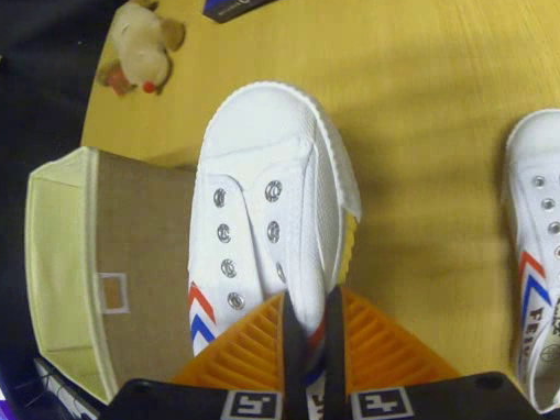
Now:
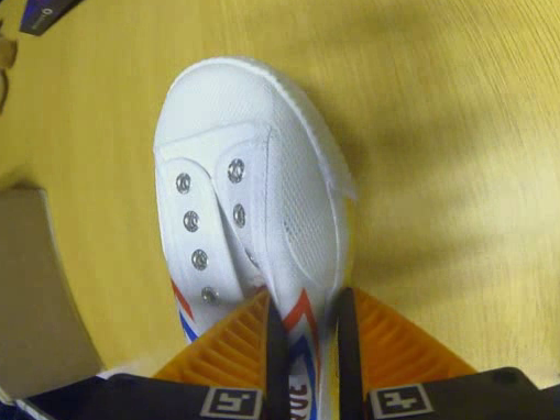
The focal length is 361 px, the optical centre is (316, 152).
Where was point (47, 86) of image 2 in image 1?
[235, 74]
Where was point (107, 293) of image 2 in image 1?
hidden
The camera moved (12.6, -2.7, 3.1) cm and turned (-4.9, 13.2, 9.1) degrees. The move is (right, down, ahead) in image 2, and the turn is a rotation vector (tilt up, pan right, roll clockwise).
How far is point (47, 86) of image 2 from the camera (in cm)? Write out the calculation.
In image 1: (235, 74)
Lens distortion: too large to triangulate
Depth by eye ~ 36.7 cm
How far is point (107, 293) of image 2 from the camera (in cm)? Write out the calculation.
In image 1: hidden, so can't triangulate
Depth by eye ~ 30.4 cm
